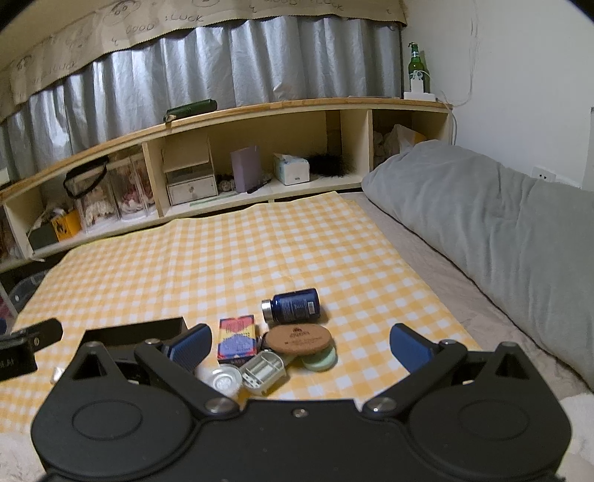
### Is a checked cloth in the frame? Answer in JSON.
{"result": true}

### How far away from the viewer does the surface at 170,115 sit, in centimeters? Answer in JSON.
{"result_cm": 64.5}

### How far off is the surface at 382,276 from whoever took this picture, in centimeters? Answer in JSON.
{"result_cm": 53.2}

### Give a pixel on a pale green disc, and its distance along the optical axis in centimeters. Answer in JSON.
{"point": [321, 362], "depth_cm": 36.6}

